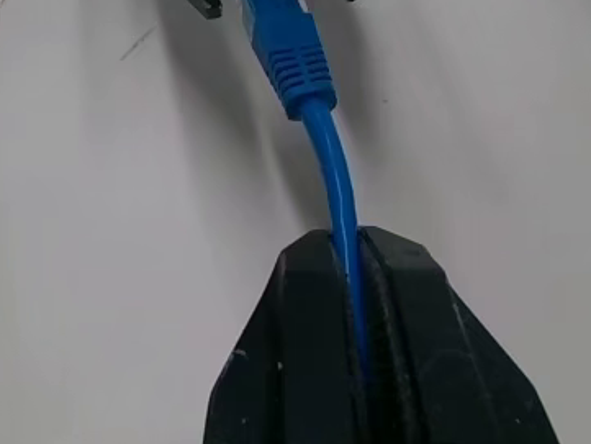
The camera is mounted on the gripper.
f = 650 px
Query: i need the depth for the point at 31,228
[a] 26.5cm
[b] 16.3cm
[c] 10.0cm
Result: b
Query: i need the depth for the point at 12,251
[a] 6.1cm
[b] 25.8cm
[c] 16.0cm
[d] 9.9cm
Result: c
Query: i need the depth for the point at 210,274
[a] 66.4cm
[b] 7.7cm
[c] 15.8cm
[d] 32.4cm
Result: c
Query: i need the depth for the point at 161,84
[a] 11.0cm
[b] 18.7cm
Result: b
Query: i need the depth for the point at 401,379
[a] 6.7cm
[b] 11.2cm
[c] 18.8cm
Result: a
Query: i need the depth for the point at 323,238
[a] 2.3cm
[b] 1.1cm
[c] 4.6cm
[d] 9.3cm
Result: d
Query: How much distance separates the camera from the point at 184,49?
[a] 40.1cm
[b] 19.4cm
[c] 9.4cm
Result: b
